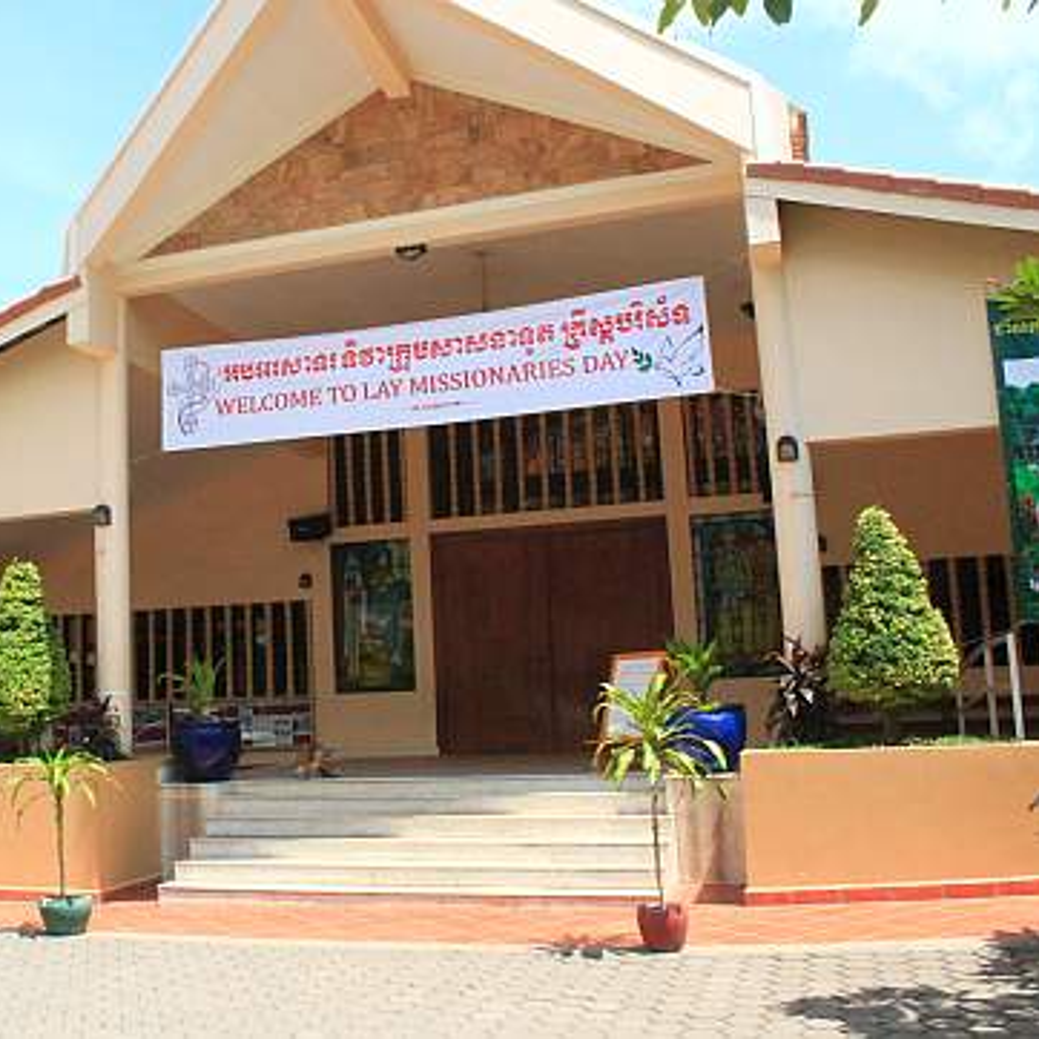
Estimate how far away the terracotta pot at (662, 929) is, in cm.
734.4
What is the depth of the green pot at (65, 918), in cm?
875.8
